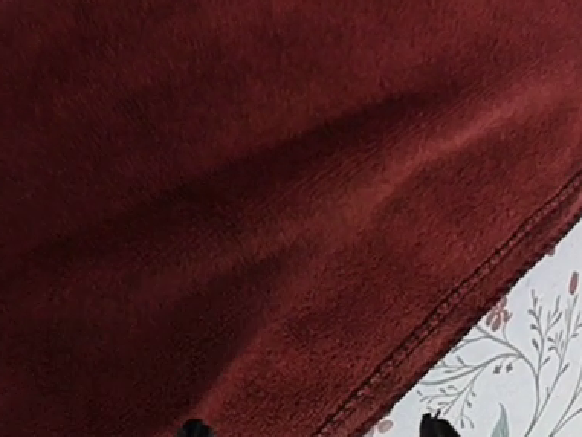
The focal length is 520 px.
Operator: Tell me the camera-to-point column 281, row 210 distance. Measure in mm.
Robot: 122mm
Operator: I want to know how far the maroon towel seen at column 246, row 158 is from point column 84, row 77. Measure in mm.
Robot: 41mm
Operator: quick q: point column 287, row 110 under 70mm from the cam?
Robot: No
